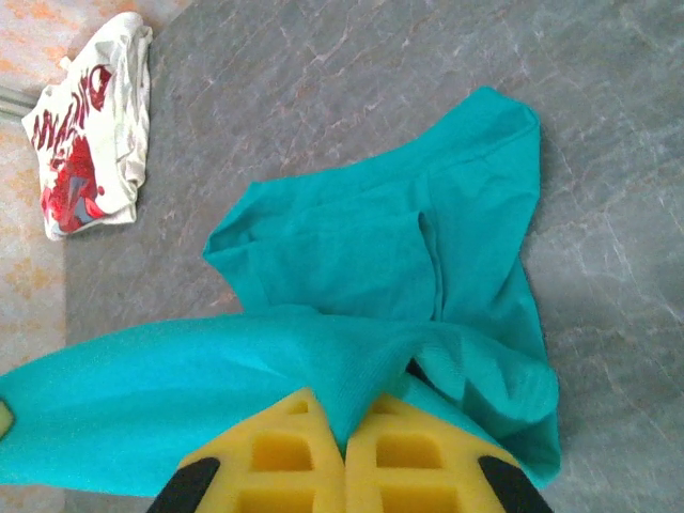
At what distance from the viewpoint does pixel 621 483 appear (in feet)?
0.594

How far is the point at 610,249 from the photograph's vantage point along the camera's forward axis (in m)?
0.189

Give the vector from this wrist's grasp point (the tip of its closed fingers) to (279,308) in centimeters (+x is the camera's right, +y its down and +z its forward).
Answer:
(-4.7, 0.4, 20.1)

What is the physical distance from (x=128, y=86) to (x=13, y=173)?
1.019 feet

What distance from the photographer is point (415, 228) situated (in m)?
0.238

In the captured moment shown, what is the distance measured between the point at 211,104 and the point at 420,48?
22.3cm

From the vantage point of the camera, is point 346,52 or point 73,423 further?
point 346,52

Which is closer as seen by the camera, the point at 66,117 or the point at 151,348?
the point at 151,348

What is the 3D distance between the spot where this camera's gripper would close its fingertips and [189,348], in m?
0.074

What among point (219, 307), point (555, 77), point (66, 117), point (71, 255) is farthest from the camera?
point (71, 255)

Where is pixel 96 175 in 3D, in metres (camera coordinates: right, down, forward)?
(-0.277, -0.086, 0.459)

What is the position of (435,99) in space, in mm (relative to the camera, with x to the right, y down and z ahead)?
(53, -91, 249)

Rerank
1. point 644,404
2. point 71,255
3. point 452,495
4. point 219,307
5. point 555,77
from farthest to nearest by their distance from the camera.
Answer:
point 71,255
point 219,307
point 555,77
point 644,404
point 452,495

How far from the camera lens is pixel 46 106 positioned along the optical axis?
0.569m

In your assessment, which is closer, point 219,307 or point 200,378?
point 200,378

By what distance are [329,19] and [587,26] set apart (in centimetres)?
17.9

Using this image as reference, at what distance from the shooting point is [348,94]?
0.290 meters

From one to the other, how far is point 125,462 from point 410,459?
0.466ft

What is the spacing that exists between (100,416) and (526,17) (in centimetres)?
27.9

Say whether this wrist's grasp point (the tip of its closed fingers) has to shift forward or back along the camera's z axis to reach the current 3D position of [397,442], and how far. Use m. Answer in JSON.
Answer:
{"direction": "back", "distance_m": 0.023}

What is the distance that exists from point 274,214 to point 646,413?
0.249 m

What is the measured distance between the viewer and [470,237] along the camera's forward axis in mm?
222

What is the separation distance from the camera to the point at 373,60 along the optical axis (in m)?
0.280

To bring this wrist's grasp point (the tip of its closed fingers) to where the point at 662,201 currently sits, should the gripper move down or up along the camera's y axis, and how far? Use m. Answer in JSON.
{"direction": "up", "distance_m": 0.057}

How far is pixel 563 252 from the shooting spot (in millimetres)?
201

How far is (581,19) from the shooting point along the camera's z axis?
202mm

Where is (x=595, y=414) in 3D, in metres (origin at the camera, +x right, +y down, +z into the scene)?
(0.114, 0.073, 0.189)
